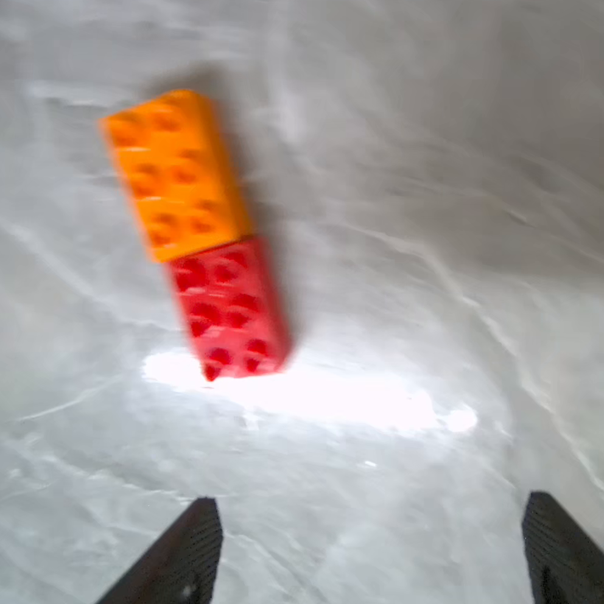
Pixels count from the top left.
gripper centering move for the red lego brick at (229, 302) (inches) ... left: 2; up: 1
the orange brick at (172, 162) left-right relation to gripper ... left
the orange brick at (172, 162) depth estimate (inches) ... 5
forward distance from the gripper tips along the gripper's axis to the red lego brick at (229, 302) (inches) ... 3
